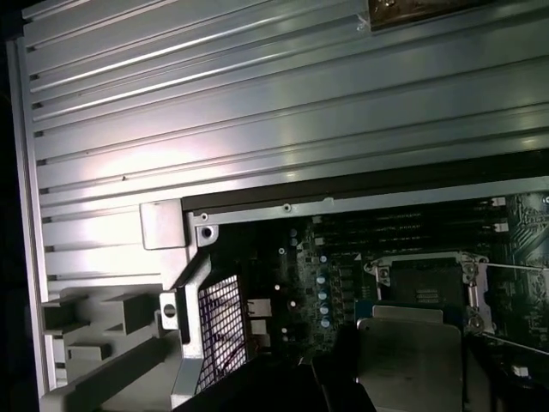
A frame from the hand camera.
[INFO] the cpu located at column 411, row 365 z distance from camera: 0.116 meters.
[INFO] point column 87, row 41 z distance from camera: 0.408 meters.
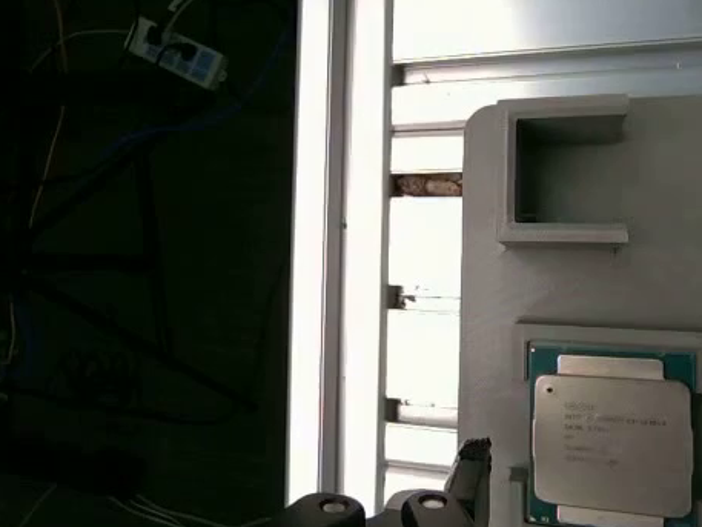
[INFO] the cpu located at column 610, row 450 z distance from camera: 0.176 meters.
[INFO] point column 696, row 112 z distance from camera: 0.172 meters.
